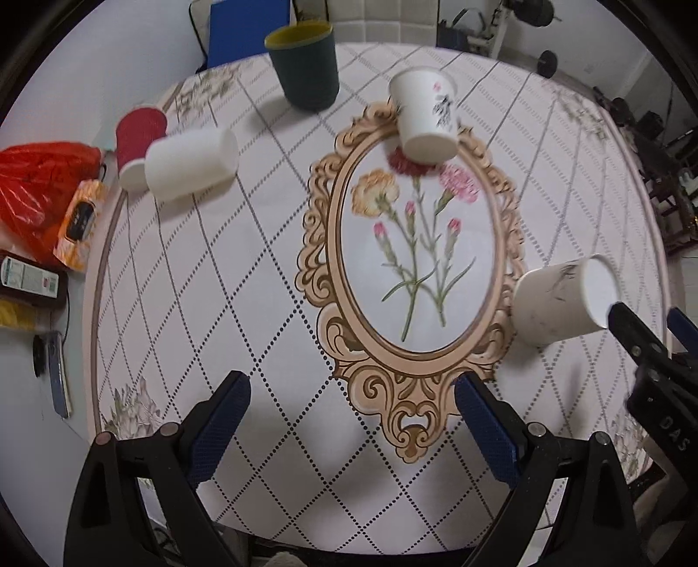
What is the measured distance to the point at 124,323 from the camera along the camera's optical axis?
23.3 cm

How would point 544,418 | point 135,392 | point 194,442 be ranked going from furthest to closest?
point 135,392 > point 544,418 > point 194,442

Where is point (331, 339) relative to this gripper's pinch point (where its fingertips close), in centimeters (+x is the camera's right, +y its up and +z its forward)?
(-1.5, -0.1, 8.5)

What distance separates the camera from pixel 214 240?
23.9 cm

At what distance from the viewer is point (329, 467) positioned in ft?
0.642

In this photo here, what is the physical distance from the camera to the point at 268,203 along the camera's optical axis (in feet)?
0.790

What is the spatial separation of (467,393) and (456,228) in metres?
0.166

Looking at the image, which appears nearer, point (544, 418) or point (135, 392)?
point (544, 418)

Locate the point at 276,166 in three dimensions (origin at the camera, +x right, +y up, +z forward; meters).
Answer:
(-0.077, 0.135, 0.248)

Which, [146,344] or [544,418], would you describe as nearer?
[544,418]

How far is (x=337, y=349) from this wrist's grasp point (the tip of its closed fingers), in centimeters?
8.5

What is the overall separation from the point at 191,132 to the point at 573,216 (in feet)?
1.366

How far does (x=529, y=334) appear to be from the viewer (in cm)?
18.7

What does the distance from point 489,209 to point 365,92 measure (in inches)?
8.12

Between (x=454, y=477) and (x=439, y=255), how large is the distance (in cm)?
20.0

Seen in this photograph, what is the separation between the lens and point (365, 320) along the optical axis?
216mm

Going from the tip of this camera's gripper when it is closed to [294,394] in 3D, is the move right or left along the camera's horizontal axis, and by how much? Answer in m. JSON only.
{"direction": "left", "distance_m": 0.047}

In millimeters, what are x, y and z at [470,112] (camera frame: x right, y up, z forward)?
(145, 222, 244)

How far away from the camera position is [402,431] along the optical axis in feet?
0.644

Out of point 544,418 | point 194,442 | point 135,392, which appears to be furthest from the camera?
point 135,392

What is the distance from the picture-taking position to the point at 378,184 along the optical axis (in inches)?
9.22

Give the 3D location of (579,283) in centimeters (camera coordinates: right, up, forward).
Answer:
(14.6, 0.8, 12.4)

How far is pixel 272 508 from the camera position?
190 mm

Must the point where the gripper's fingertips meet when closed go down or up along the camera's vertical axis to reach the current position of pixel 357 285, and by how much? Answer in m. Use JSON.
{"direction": "up", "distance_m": 0.044}

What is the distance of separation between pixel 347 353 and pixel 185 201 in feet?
0.806

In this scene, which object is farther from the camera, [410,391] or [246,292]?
[246,292]

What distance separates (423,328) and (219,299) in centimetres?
18.4
